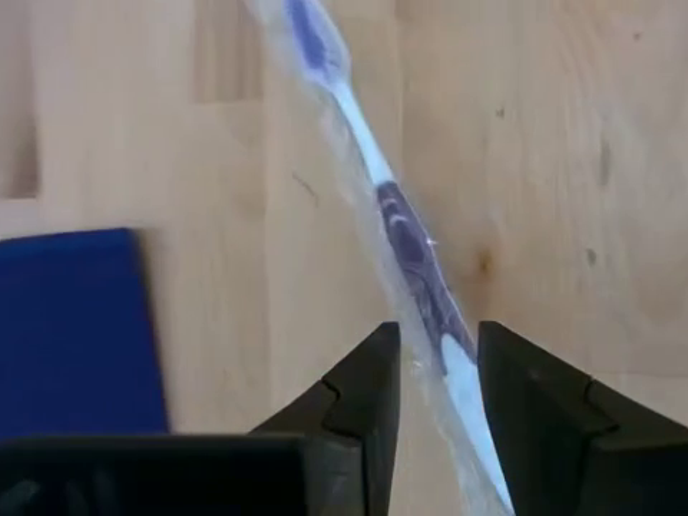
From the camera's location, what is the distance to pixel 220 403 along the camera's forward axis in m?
0.165

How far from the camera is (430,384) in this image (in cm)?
14.0

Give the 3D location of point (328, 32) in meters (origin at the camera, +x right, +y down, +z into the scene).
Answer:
(-0.004, -0.070, 0.145)

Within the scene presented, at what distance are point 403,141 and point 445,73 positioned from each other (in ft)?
0.076

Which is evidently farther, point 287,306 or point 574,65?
point 287,306

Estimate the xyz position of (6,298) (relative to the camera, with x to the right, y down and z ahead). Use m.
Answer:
(-0.128, 0.016, 0.189)

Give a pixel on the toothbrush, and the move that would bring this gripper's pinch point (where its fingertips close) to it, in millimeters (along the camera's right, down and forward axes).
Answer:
[360,136], offset (-17, -57, 37)

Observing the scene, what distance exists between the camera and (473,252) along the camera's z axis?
135mm

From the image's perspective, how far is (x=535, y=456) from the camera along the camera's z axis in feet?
0.230

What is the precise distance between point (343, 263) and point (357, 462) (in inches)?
3.86

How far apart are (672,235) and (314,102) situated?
11.2cm

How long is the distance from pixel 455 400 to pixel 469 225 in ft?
0.175

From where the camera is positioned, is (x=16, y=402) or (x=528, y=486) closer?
(x=528, y=486)

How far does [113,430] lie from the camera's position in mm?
177

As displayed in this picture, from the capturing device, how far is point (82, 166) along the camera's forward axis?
17.7 cm

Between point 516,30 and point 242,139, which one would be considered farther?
point 242,139

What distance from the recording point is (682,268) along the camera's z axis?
4.63 inches

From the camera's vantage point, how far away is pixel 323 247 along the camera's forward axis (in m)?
0.150
